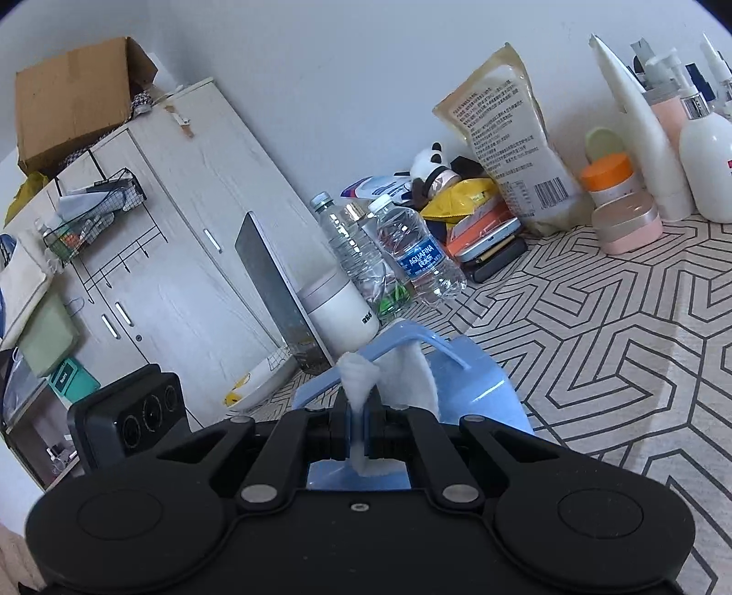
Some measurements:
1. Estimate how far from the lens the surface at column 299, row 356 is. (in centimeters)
About 55.0 centimeters.
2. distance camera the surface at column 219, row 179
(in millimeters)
About 993 millimeters from the camera.
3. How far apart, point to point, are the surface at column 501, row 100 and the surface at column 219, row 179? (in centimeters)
They're about 95.0 centimeters apart.
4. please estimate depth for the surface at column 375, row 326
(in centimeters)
Maybe 50.1 centimeters.
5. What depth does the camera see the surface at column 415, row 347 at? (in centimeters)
Its depth is about 14.2 centimeters.
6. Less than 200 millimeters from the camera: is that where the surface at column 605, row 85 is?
No
